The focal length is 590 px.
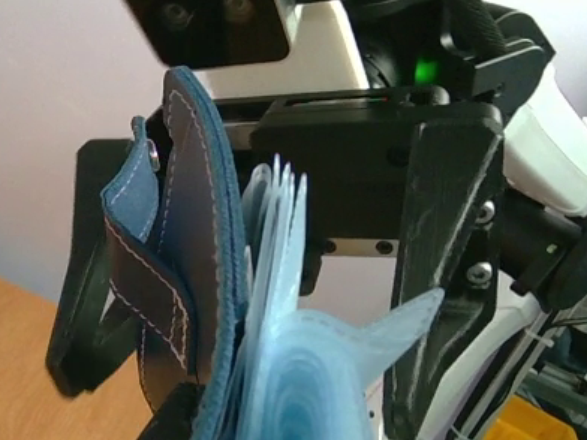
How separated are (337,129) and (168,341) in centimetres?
8.7

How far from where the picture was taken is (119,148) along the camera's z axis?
0.605ft

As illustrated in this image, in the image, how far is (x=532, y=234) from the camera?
46.5 centimetres

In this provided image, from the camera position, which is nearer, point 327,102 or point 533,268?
point 327,102

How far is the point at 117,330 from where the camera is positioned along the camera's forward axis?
0.168 m

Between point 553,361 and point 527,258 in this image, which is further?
point 553,361

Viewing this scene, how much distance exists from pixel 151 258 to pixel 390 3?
15.8 centimetres

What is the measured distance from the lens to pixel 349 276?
2.563 feet

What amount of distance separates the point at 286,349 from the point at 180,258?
0.035 m

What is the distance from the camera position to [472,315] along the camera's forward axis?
17.5 cm

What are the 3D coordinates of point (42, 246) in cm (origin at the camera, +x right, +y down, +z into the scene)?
(-34.0, 3.6, 76.8)

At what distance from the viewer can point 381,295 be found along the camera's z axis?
0.790 m

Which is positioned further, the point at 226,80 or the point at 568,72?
the point at 568,72

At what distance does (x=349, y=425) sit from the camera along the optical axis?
70mm

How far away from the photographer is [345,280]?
0.784 metres

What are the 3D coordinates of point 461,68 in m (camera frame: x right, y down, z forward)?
(0.069, -0.063, 0.248)

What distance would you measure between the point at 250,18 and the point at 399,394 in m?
0.102

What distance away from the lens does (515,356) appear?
0.808m

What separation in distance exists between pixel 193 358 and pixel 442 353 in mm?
81

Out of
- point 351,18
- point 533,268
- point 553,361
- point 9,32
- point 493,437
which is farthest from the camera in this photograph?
point 553,361

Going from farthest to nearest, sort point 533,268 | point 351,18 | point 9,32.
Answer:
point 9,32 → point 533,268 → point 351,18

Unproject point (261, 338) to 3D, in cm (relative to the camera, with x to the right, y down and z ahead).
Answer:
(-0.4, 1.6, 7.9)

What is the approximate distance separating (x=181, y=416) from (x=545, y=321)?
0.803 meters
